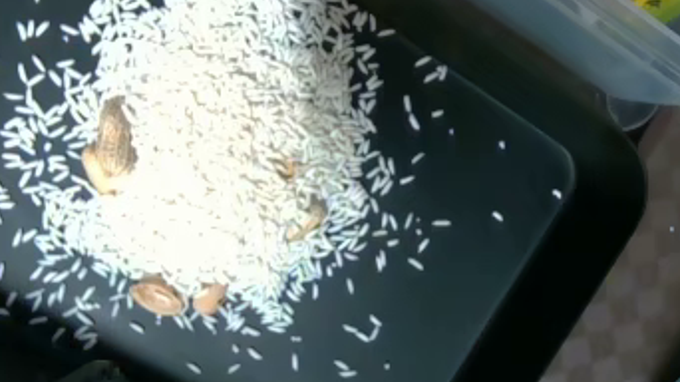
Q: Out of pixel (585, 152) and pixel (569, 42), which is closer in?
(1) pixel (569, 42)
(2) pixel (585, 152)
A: (1) pixel (569, 42)
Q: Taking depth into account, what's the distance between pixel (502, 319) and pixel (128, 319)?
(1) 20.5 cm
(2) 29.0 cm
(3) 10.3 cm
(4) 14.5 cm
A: (4) 14.5 cm
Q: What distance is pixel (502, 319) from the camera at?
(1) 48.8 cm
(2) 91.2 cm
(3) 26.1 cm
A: (3) 26.1 cm
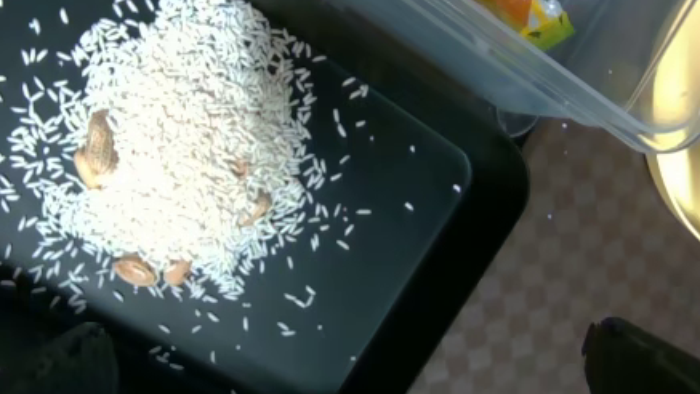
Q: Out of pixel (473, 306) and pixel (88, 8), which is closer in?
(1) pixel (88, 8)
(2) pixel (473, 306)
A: (1) pixel (88, 8)
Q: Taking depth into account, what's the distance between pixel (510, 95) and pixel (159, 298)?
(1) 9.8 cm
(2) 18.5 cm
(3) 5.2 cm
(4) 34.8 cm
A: (2) 18.5 cm
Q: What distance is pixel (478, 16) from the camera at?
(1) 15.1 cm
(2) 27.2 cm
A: (1) 15.1 cm
